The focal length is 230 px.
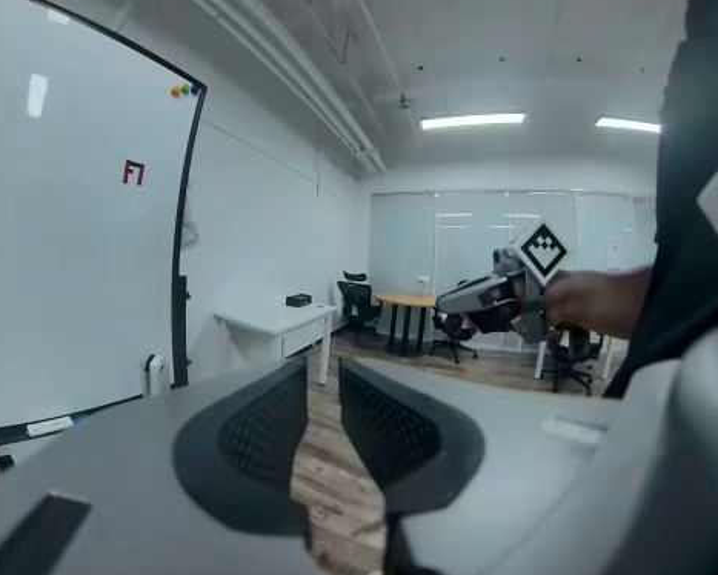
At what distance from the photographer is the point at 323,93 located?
1.761 m

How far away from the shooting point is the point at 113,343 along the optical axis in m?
0.358

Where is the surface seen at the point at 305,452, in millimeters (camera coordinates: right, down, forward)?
(-304, 1088, 1369)

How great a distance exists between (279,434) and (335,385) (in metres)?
2.439

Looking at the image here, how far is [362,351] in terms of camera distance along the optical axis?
10.909ft

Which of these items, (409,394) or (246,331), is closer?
(409,394)

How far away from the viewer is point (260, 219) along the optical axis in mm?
1935

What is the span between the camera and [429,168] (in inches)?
146.37

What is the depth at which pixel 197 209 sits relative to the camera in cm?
130.8

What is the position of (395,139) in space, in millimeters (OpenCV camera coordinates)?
(775, -2695, 3780)

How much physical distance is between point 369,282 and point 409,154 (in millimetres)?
2433

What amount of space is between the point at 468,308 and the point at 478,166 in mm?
4165

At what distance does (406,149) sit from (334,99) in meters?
2.330

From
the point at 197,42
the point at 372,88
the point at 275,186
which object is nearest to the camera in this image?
the point at 197,42

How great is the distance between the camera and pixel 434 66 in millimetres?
2240

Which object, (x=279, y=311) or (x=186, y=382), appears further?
(x=279, y=311)

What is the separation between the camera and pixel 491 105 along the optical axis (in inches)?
106.50

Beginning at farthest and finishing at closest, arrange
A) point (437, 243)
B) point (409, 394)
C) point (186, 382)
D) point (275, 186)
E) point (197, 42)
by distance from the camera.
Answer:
point (437, 243), point (275, 186), point (197, 42), point (186, 382), point (409, 394)

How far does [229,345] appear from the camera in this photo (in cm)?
179.9

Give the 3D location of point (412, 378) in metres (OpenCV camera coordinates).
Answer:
(0.021, 0.035, 0.089)

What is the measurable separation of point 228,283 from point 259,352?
2.761ft

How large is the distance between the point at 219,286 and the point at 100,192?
144.8 centimetres

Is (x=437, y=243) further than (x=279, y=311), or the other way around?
(x=437, y=243)
